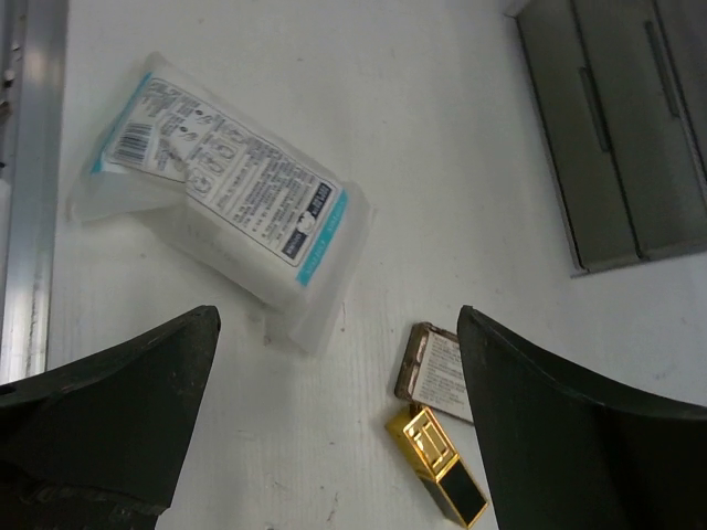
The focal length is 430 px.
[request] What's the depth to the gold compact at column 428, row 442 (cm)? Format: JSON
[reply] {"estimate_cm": 25.4}
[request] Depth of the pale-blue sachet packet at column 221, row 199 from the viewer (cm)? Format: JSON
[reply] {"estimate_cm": 20.3}
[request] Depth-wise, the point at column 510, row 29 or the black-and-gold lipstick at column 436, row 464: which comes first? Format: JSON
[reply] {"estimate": "black-and-gold lipstick at column 436, row 464"}
